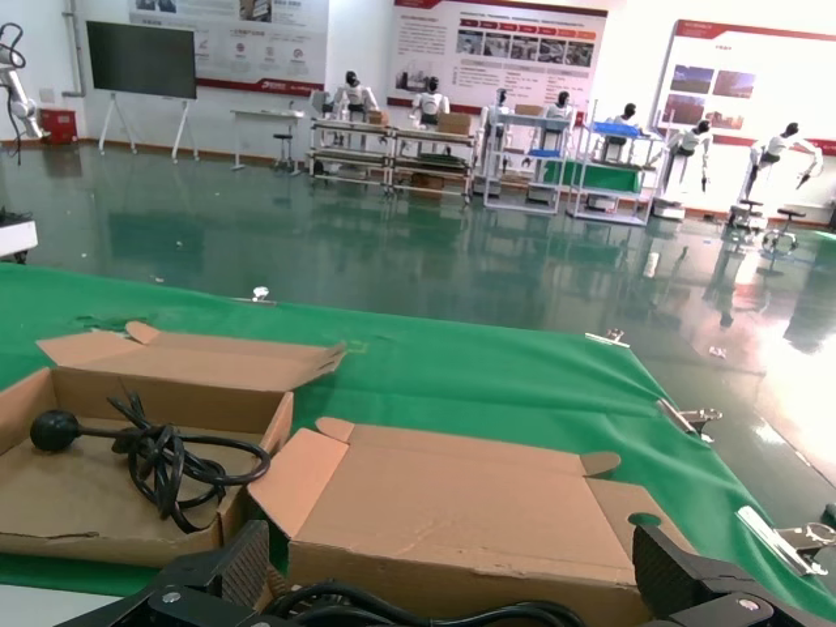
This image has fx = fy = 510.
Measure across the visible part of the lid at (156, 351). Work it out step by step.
Real size ~ 31.2 cm
Edges: (50, 339), (331, 371)
Size in the image = sqrt((331 - 50)**2 + (371 - 339)**2) = 283 px
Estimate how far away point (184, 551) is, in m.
0.34
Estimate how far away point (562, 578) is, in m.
0.33
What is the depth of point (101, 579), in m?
0.35
